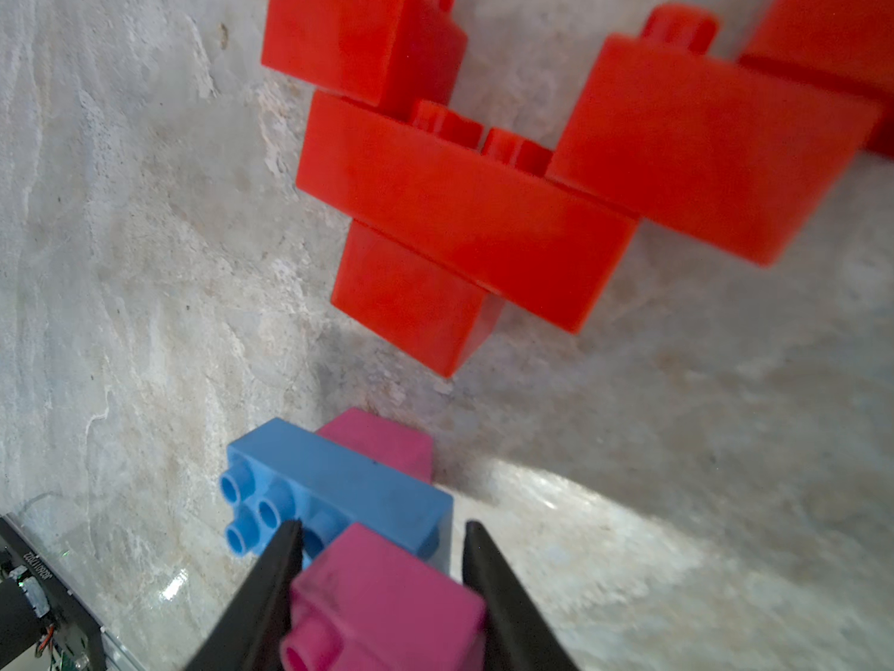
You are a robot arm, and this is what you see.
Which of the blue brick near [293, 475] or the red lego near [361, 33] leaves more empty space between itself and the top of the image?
The blue brick
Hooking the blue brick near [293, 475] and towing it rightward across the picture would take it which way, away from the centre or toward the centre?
Toward the centre
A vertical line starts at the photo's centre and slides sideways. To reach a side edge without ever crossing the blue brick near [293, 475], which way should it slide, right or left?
Right
